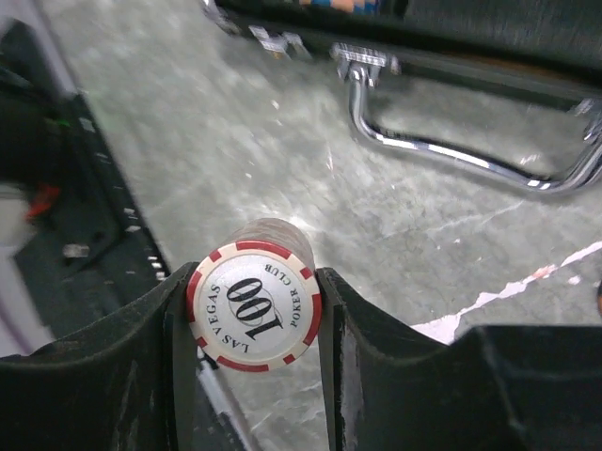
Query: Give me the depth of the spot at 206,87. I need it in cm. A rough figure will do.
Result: 25
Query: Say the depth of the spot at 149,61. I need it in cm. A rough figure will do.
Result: 27
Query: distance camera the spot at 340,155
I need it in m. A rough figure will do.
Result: 0.23
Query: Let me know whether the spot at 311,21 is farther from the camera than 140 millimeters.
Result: Yes.
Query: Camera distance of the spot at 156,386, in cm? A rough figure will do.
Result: 9
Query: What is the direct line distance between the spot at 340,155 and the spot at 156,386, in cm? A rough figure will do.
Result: 17
